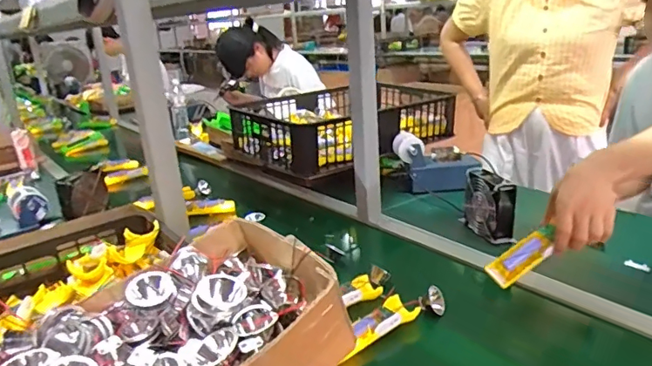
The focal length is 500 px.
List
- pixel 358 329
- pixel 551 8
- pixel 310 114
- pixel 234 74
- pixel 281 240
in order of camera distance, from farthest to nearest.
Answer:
pixel 234 74, pixel 310 114, pixel 551 8, pixel 358 329, pixel 281 240

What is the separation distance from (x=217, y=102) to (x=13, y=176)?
95.8 centimetres

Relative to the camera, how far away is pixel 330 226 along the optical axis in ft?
4.195

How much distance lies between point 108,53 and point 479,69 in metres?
1.639

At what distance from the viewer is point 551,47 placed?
1.297 m

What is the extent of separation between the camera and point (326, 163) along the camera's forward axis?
1.206 meters

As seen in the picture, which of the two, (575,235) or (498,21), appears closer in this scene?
(575,235)

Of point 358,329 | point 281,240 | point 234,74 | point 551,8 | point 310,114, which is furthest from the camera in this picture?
point 234,74

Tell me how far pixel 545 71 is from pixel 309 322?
1160 mm

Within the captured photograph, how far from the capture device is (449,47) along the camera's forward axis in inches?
61.12

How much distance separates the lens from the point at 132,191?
5.002ft

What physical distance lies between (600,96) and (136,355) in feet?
4.536

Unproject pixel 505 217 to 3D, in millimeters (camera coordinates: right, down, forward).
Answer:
(341, 65, 941)

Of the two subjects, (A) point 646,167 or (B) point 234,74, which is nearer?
(A) point 646,167

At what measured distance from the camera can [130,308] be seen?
1.666ft

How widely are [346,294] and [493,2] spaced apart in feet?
3.369

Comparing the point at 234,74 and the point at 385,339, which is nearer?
the point at 385,339

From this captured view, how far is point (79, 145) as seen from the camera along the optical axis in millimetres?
1891

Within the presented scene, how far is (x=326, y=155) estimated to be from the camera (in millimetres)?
1200

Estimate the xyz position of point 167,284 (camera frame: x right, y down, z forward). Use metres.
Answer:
(-0.164, 0.105, 0.515)

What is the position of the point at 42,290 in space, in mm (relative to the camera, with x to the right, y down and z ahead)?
(-403, 153, 706)

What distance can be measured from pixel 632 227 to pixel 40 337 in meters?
0.984

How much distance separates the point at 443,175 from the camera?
1.228 meters
